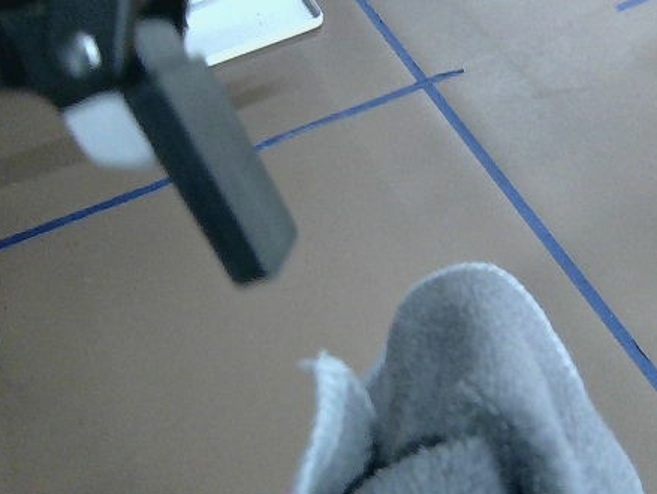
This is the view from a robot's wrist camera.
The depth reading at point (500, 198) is 52.8 cm.
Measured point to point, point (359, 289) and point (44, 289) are 24.0 cm apart.
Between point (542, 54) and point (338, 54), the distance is 18.9 cm.
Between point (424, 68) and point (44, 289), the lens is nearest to point (44, 289).
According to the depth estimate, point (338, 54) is 65.5 cm from the camera.
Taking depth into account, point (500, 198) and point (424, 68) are 16.7 cm apart.
